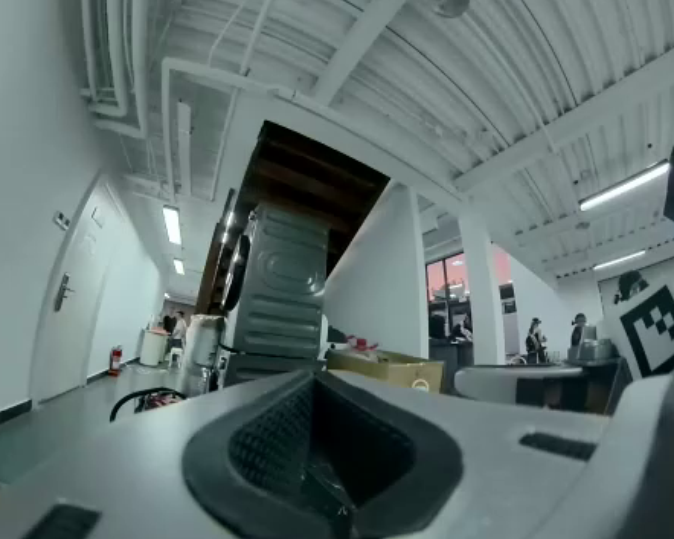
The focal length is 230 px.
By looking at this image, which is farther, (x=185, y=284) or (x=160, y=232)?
(x=185, y=284)

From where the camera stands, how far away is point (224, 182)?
78.65 inches

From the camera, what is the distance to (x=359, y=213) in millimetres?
2314

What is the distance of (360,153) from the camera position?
5.572ft

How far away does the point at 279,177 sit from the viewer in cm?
182.9

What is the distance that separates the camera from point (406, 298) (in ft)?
6.04

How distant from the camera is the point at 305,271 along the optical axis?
1.28 meters

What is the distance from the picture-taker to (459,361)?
205.9 centimetres

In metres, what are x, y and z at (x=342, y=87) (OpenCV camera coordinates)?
(0.064, -1.305, 1.397)

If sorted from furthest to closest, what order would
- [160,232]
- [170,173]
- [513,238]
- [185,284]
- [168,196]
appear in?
[185,284] > [513,238] > [160,232] > [168,196] > [170,173]

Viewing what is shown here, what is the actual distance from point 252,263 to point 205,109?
54.79 inches

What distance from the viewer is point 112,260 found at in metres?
1.92

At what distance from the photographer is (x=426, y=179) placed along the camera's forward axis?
1952 millimetres

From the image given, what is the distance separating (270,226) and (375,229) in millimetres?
1423

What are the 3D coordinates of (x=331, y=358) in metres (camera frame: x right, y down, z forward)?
(-0.030, 0.597, 1.500)

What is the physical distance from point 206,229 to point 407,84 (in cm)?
293.1

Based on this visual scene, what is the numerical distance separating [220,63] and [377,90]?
108.0cm

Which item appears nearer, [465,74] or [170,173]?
[465,74]

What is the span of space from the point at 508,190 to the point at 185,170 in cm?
350.5

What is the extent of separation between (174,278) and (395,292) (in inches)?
156.20

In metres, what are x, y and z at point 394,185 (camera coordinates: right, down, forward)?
(0.603, -0.868, 2.293)

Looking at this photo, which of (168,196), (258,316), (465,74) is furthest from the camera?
(168,196)
